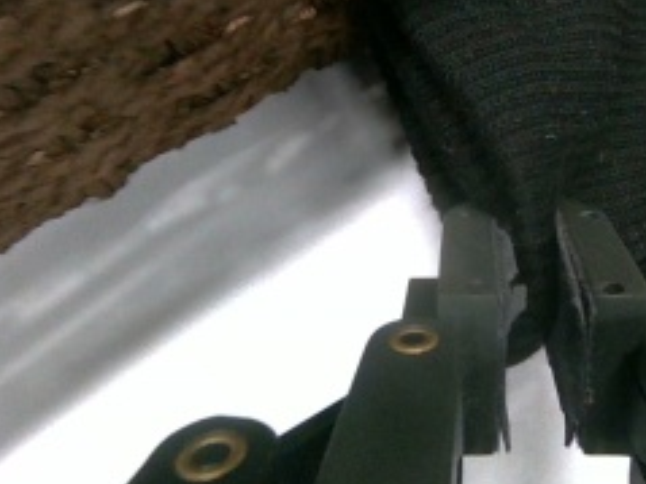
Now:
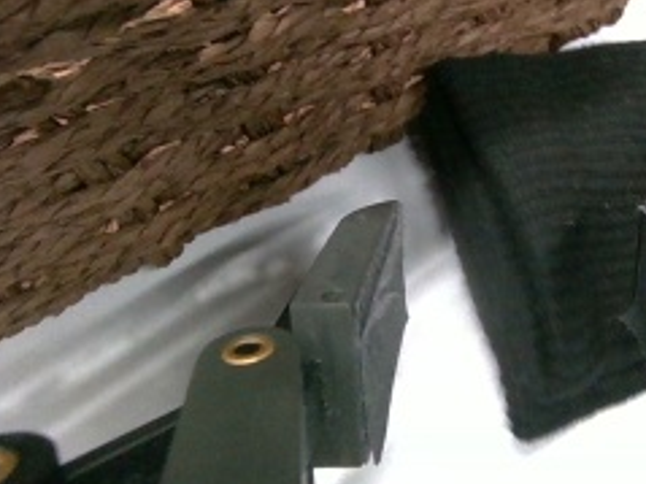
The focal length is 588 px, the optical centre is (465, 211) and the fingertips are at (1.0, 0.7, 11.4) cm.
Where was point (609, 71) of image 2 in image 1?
out of view
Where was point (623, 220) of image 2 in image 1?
[595, 129]
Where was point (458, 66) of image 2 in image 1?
out of view
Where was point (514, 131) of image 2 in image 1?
[471, 33]
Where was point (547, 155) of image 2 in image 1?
[513, 57]
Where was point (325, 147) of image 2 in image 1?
[266, 63]
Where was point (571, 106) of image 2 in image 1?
[532, 0]
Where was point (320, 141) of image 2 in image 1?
[259, 58]
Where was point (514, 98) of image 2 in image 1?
out of view
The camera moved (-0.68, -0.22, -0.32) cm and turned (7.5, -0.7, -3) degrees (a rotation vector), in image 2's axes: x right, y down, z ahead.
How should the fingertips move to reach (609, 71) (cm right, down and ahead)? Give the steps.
Match in image 1: out of view, so can't triangulate
Depth by eye ≈ 12.3 cm
Right of the camera = (x - centre x) × depth / focal length = (609 - 465) × 12.3 / 588 = 3.0 cm
Down from the camera = (y - centre y) × depth / focal length = (71 - 211) × 12.3 / 588 = -2.9 cm
Offset = (right, down, depth) - fingertips = (3.0, -2.9, 12.3) - (1.0, 0.7, 11.4) = (2.0, -3.6, 0.9) cm
Between the fingers? no
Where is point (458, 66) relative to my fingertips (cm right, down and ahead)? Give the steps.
Match in image 1: out of view, so can't triangulate
Depth by eye ≈ 11.4 cm
Right of the camera = (x - centre x) × depth / focal length = (458 - 465) × 11.4 / 588 = -0.1 cm
Down from the camera = (y - centre y) × depth / focal length = (66 - 211) × 11.4 / 588 = -2.8 cm
Offset = (right, down, depth) - fingertips = (-0.1, -2.8, 11.4) - (1.0, 0.7, 11.4) = (-1.1, -3.5, 0.0) cm
Between the fingers? no
